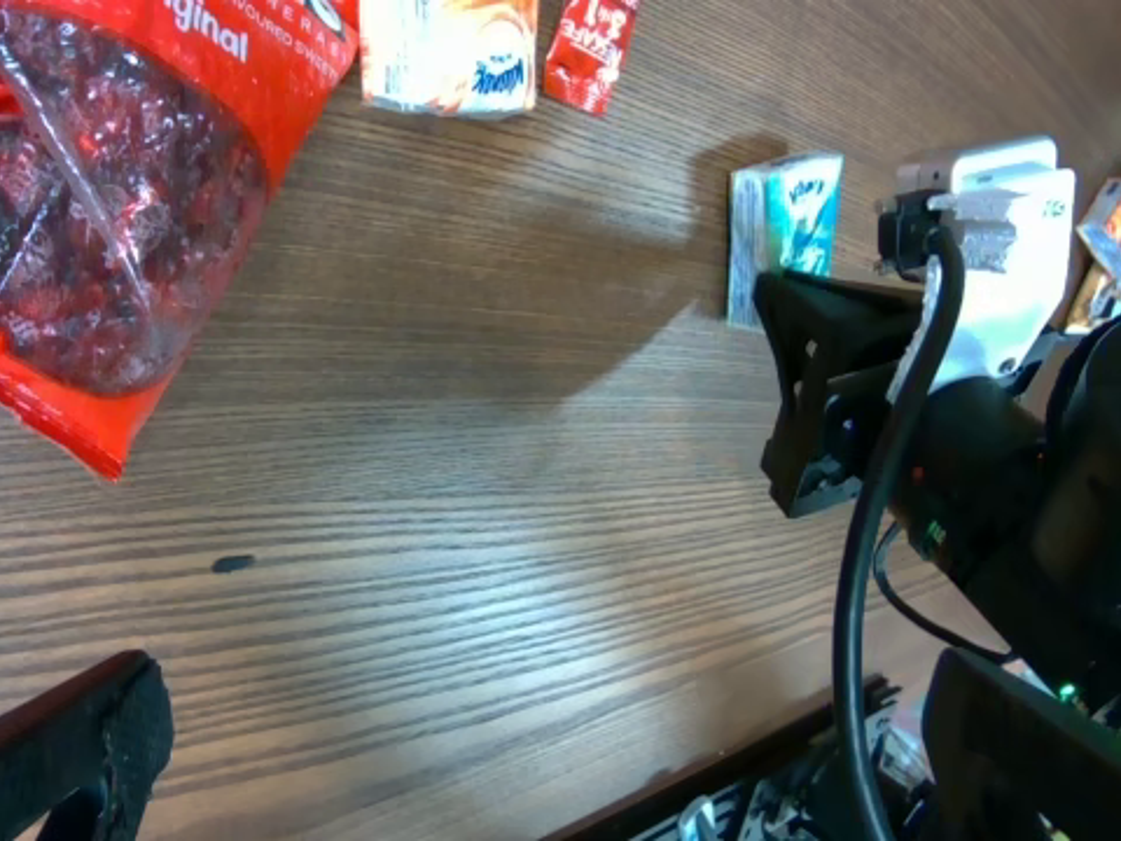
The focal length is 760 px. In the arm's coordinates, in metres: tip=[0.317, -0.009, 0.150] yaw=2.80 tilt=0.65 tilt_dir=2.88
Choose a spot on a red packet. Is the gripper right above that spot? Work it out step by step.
Red packet: pixel (589, 45)
Going straight down, the gripper lands at: (195, 353)
Gap right in the picture ≈ 0.141 m
Gap up in the picture ≈ 0.085 m
Picture right, in the arm's axes = (cos(yaw), sin(yaw)) = (cos(2.80), sin(2.80)) = (-0.942, 0.335)
Picture up, in the arm's axes = (-sin(yaw), cos(yaw)) = (-0.335, -0.942)
Move = gap right · picture right + gap up · picture up = 0.141 · (-0.942, 0.335) + 0.085 · (-0.335, -0.942) = (-0.161, -0.033) m
Target = tip + move = (0.317, -0.009) + (-0.161, -0.033) = (0.156, -0.042) m
Length of the move = √((-0.161)² + (-0.033)²) = 0.164 m
Lined up (within 0.02 m)? 0.164 ≥ 0.02, so no
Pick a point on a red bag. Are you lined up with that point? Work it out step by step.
Red bag: pixel (50, 143)
Going straight down, the gripper lands at: (195, 353)
Gap right in the picture ≈ -0.029 m
Gap up in the picture ≈ 0.061 m
Picture right, in the arm's axes = (cos(yaw), sin(yaw)) = (cos(2.80), sin(2.80)) = (-0.942, 0.335)
Picture up, in the arm's axes = (-sin(yaw), cos(yaw)) = (-0.335, -0.942)
Move = gap right · picture right + gap up · picture up = -0.029 · (-0.942, 0.335) + 0.061 · (-0.335, -0.942) = (0.007, -0.067) m
Target = tip + move = (0.317, -0.009) + (0.007, -0.067) = (0.324, -0.076) m
Length of the move = √(0.007² + (-0.067)²) = 0.067 m
Lined up (within 0.02 m)? 0.067 ≥ 0.02, so no
